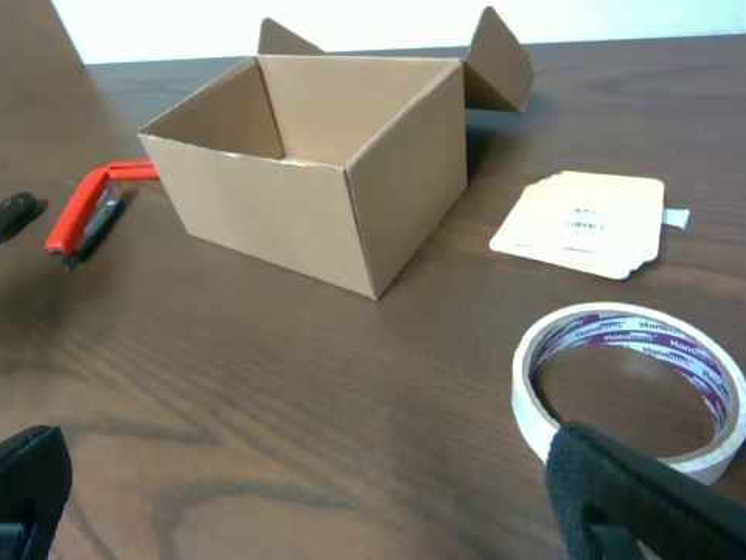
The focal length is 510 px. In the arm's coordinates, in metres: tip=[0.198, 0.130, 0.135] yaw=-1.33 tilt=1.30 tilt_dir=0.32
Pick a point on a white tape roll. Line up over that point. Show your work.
White tape roll: pixel (622, 325)
Spot straight below the gripper: below the image
Error right in the image ≈ 0.124 m
Error up in the image ≈ 0.122 m
Image right, in the arm's axes = (cos(yaw), sin(yaw)) = (cos(-1.33), sin(-1.33)) = (0.238, -0.971)
Image up, in the arm's axes = (-sin(yaw), cos(yaw)) = (0.971, 0.238)
Move = error right · image right + error up · image up = 0.124 · (0.238, -0.971) + 0.122 · (0.971, 0.238) = (0.148, -0.091) m
Target = tip + move = (0.198, 0.130) + (0.148, -0.091) = (0.346, 0.039) m
Length of the move = √(0.148² + (-0.091)²) = 0.174 m
Lined up to begin with (within 0.02 m)? 0.174 ≥ 0.02, so no
